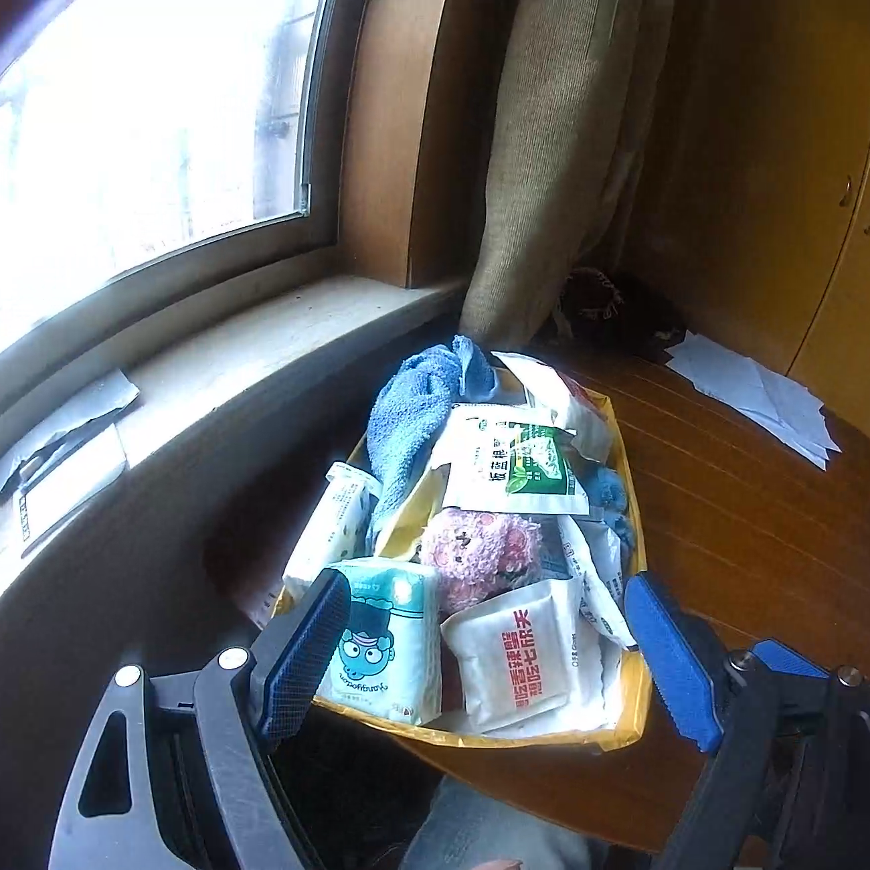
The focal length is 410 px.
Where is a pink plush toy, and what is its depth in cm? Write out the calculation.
Pixel: (480, 551)
Opposite edges: (465, 511), (500, 591)
Size in the image = √((500 - 465)² + (591 - 511)²) = 87 px
Physical size ≈ 4.0 cm
Distance = focal length · physical size / size in the image = 410 · 4.0 / 87 = 18.9 cm
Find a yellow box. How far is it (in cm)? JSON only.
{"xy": [636, 684], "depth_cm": 17.0}
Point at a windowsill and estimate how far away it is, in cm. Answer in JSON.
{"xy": [298, 339], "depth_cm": 26.6}
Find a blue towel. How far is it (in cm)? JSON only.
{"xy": [410, 412], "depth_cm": 26.3}
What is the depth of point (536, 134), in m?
0.273
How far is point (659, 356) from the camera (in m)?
0.572
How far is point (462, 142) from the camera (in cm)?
29.4
